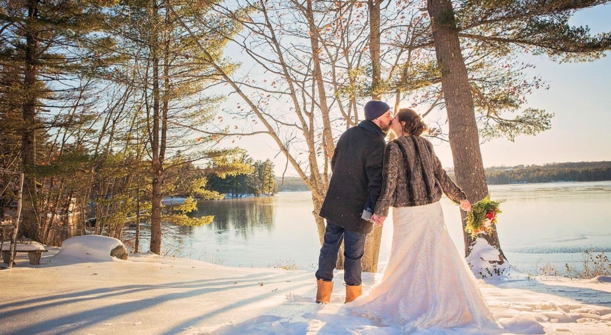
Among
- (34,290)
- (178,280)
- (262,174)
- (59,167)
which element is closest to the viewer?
(34,290)

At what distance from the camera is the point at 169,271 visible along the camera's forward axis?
20.6 feet

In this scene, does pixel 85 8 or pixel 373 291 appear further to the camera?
pixel 85 8

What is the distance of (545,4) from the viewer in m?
6.19

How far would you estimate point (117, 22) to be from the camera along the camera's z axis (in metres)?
9.44

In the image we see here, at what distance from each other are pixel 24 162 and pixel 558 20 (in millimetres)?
12474

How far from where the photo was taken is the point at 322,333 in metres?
2.55

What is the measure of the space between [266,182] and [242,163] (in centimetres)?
5214

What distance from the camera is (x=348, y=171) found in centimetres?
358

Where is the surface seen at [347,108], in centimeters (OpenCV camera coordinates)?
(102, -143, 969)

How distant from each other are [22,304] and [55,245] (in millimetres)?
12586

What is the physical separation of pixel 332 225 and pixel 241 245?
17.3 m

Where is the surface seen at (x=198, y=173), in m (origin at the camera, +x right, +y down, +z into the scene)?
(-3.63, 0.19, 13.59)

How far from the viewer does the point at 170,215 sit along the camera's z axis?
47.1ft

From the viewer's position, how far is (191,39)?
9867 millimetres

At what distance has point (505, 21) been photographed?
6637 millimetres

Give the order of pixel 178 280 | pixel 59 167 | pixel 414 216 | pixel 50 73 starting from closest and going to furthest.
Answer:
pixel 414 216, pixel 178 280, pixel 59 167, pixel 50 73

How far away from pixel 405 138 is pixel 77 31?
10.0 m

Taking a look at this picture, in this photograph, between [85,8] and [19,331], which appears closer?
[19,331]

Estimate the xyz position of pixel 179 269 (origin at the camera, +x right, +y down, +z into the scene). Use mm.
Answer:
(-2060, 1676, 6562)

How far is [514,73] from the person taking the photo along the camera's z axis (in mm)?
8328

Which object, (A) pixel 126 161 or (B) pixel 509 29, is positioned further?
(A) pixel 126 161

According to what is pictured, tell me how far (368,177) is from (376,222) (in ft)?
1.45
